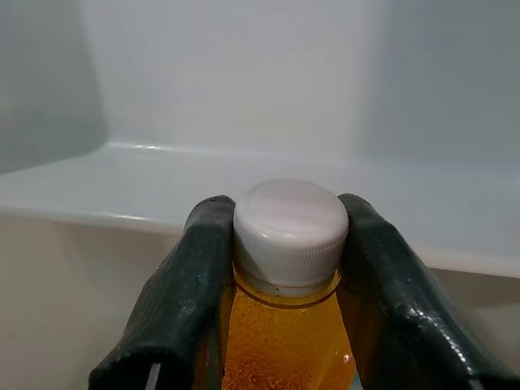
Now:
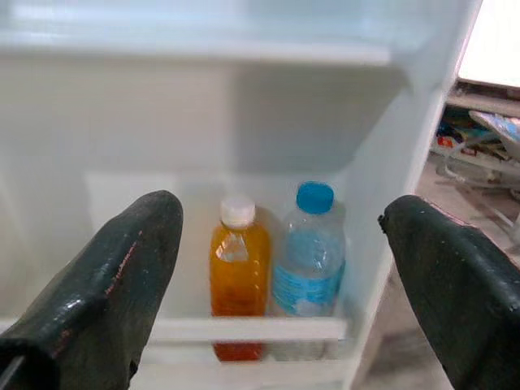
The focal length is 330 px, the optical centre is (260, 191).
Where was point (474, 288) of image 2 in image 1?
on the gripper
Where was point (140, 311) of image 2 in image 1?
on the gripper
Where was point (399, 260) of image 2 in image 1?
on the gripper
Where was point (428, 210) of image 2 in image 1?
on the gripper
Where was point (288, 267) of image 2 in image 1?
out of view
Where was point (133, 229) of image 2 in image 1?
on the gripper
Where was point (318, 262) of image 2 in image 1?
out of view
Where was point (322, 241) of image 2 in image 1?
out of view
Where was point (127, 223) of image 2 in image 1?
on the gripper
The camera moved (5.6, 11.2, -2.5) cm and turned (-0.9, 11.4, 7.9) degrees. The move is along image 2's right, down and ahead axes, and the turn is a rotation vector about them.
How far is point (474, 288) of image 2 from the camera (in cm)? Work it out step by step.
In image 1: it moves with the camera, so can't triangulate
Estimated depth ≈ 6.3 cm
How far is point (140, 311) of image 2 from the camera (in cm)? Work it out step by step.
In image 1: it moves with the camera, so can't triangulate
Estimated depth ≈ 7.0 cm
